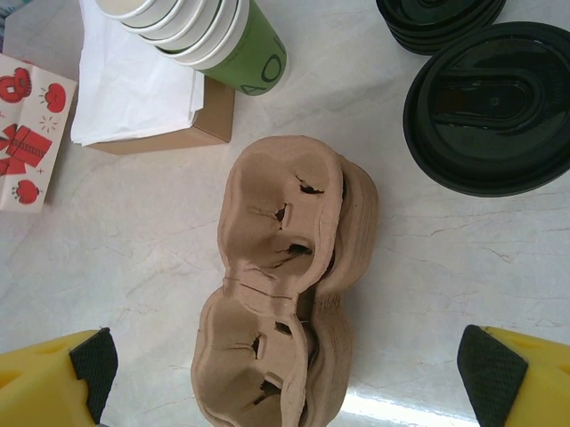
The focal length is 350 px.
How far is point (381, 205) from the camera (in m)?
0.31
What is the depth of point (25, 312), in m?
0.57
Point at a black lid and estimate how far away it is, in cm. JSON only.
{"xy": [487, 110], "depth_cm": 17.0}
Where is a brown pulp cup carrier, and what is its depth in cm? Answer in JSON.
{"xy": [297, 227], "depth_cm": 27.4}
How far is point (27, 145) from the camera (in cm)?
52.7
